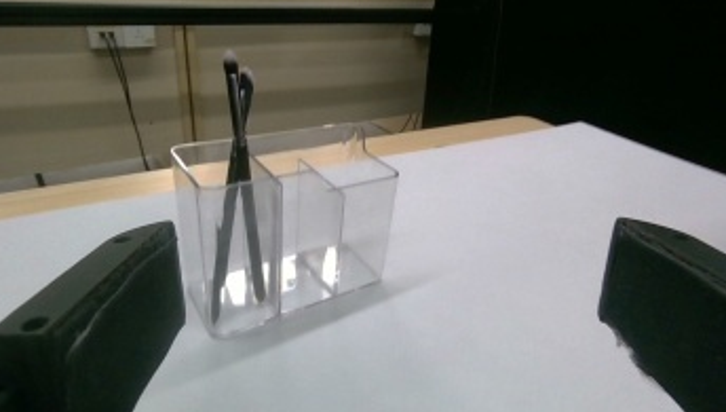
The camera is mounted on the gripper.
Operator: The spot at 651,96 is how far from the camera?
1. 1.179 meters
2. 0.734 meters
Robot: 1. 1.179 meters
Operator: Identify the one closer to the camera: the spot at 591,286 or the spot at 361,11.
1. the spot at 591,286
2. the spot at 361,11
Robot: 1. the spot at 591,286
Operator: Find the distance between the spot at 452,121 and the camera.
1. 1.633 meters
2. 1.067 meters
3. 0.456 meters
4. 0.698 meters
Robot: 1. 1.633 meters
